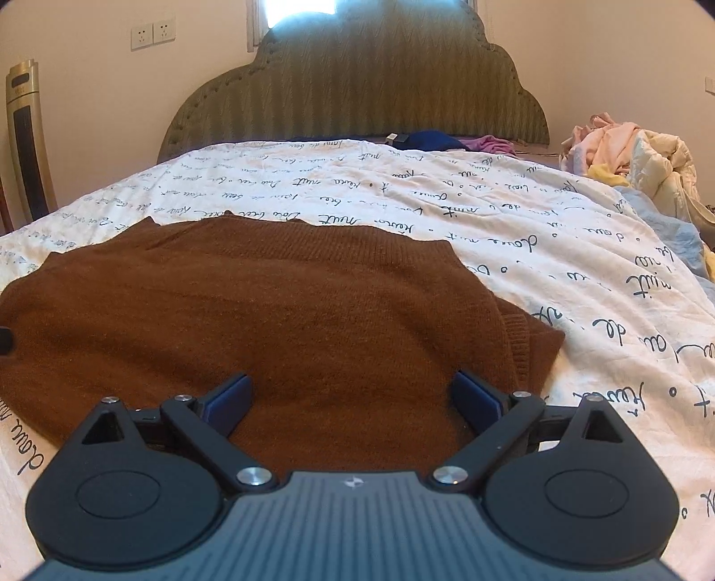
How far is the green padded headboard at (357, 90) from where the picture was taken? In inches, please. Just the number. 44.5
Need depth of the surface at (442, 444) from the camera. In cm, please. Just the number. 12.1
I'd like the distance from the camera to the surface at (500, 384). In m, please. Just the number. 0.138
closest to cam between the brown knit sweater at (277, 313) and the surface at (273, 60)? brown knit sweater at (277, 313)
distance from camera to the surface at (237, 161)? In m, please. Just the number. 0.575
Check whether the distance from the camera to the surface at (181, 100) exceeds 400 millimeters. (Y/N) Y
